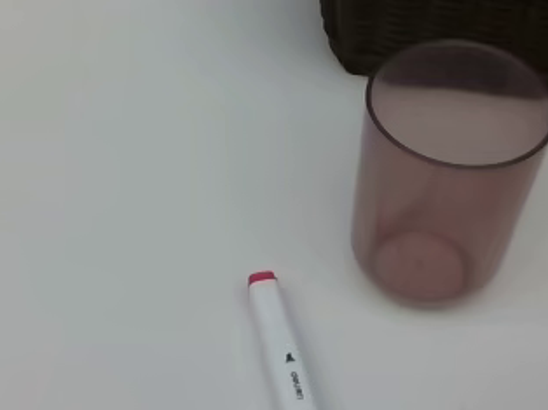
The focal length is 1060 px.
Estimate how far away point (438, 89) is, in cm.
37.1
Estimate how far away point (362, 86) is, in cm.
48.6
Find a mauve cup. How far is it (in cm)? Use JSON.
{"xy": [461, 116], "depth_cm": 37.1}
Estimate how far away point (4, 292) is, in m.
0.42
